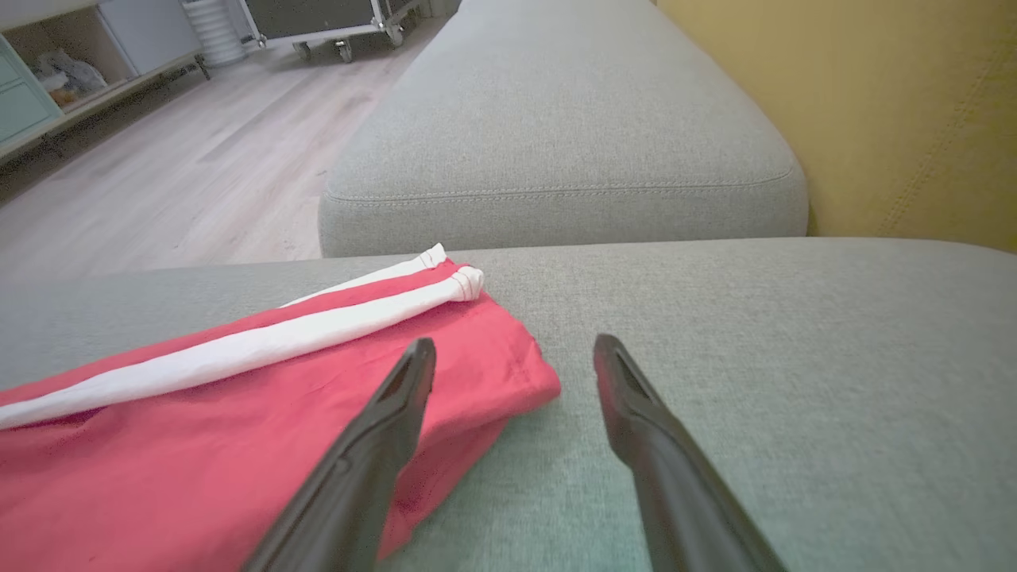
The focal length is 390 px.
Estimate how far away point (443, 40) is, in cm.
76.4
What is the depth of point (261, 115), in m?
1.68
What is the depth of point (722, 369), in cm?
18.5
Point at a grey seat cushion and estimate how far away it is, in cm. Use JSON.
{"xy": [562, 132], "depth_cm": 42.8}
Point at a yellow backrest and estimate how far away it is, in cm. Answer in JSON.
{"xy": [877, 78], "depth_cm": 33.8}
